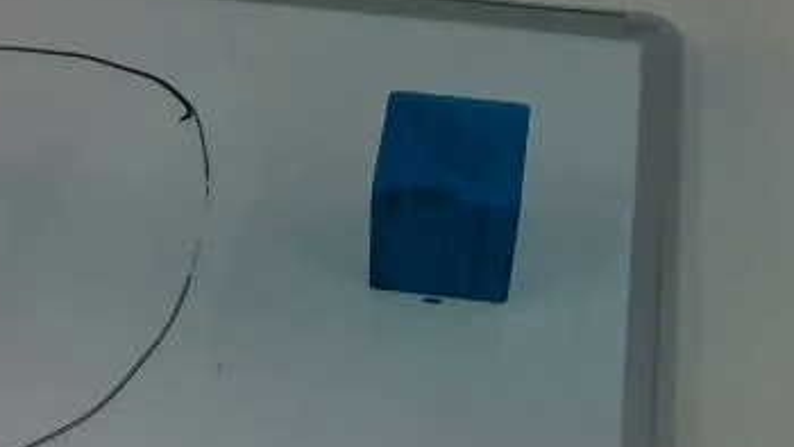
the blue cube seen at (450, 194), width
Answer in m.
about 0.048 m
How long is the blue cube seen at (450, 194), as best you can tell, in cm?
about 7.1 cm
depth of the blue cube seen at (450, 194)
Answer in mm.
about 444 mm
